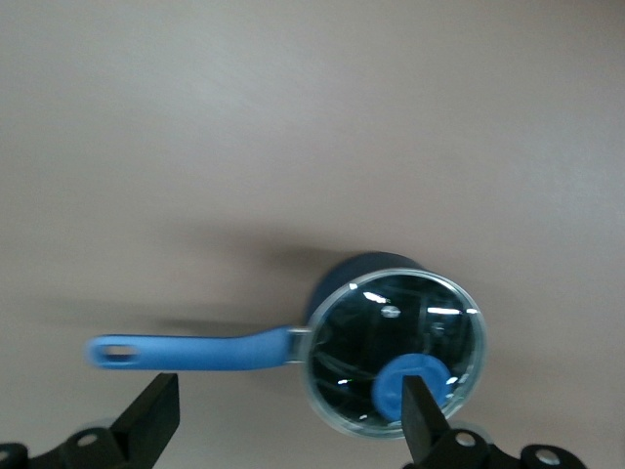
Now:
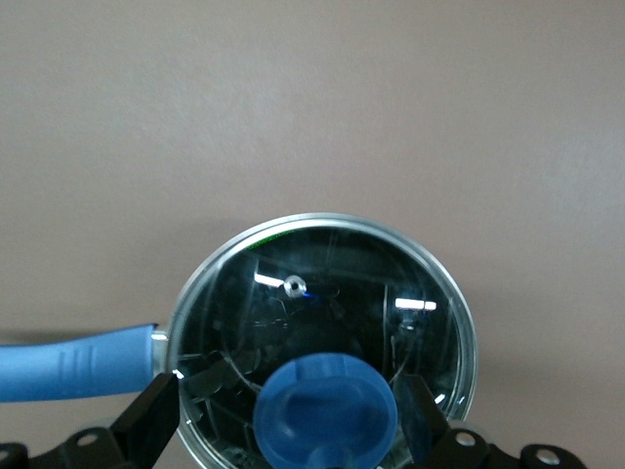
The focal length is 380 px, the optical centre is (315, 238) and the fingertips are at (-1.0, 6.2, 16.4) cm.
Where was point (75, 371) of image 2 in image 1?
[257, 355]
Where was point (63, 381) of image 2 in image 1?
[250, 361]
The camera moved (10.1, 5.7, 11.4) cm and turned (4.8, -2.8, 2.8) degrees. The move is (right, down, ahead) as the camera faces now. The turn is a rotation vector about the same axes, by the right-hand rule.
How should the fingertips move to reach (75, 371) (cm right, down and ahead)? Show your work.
In image 1: (257, 355)
Lens distortion: small
With the camera's turn undone = (257, 355) rotated by (-4.8, 2.8, -2.8) degrees = (281, 392)
Disparity in x = 281 − 75 = 206 px
Pixels from centre = 281 − 315 = -34 px
Depth = (focal length × move right − pixels from centre × move ahead) / disparity = (380 × 10.1 − (-34) × 11.4) / 206 = (3838 − (-387.6)) / 206 = 4225.6 / 206 = 20.5 cm
Right of the camera ≈ -13.1 cm
Down from the camera ≈ 7.3 cm
From the fingertips = (right, down, depth) − fingertips = (-13.1, 7.3, 20.5) − (-1.0, 6.2, 16.4) = (-12.1, 1.1, 4.1) cm
Between the fingers? no
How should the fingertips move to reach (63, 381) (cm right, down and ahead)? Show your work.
In image 1: (250, 361)
Lens distortion: small
With the camera's turn undone = (250, 361) rotated by (-4.8, 2.8, -2.8) degrees = (274, 399)
Disparity in x = 274 − 63 = 211 px
Pixels from centre = 274 − 315 = -41 px
Depth = (focal length × move right − pixels from centre × move ahead) / disparity = (380 × 10.1 − (-41) × 11.4) / 211 = (3838 − (-467.4)) / 211 = 4305.4 / 211 = 20.4 cm
Right of the camera ≈ -13.7 cm
Down from the camera ≈ 7.8 cm
From the fingertips = (right, down, depth) − fingertips = (-13.7, 7.8, 20.4) − (-1.0, 6.2, 16.4) = (-12.7, 1.6, 4.0) cm
Between the fingers? no
